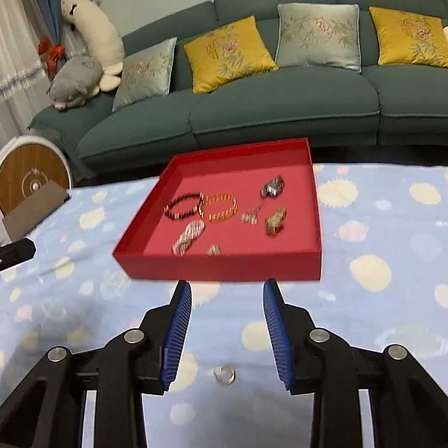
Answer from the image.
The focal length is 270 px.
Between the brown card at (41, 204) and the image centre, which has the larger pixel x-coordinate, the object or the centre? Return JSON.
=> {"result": "the centre"}
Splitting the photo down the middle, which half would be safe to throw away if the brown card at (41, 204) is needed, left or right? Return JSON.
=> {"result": "right"}
